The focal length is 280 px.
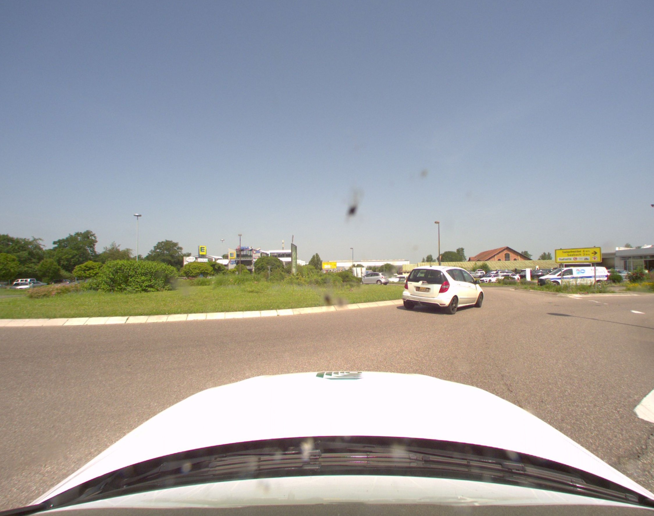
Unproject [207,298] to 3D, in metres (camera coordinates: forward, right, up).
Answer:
(11.67, -4.88, -1.65)

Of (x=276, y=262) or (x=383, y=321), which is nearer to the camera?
(x=383, y=321)

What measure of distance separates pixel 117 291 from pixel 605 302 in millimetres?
23908

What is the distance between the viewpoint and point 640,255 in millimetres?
49420

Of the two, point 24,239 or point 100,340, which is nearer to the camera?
point 100,340

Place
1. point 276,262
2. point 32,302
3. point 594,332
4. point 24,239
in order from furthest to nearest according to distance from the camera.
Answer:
point 24,239
point 276,262
point 32,302
point 594,332

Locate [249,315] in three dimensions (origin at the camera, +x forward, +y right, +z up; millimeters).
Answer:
(8558, -2340, -1726)

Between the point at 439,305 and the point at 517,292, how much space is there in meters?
15.5

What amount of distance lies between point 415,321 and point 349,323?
1.86 m

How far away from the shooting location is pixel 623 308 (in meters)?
11.0

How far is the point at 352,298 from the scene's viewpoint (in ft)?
38.4

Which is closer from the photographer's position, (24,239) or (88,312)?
(88,312)

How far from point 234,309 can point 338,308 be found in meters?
3.43

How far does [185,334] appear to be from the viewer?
6246 mm

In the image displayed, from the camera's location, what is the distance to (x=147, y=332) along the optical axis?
6.48 metres

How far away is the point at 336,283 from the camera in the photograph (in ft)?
52.7

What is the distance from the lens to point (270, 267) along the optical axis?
4887 cm

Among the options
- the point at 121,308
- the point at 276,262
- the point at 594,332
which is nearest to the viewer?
the point at 594,332

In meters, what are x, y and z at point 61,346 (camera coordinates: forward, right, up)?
(5.48, -5.05, -1.67)

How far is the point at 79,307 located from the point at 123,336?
546cm

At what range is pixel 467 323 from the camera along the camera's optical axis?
7.42m

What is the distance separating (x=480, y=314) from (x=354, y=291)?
6.93m

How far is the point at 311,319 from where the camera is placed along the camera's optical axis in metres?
8.00
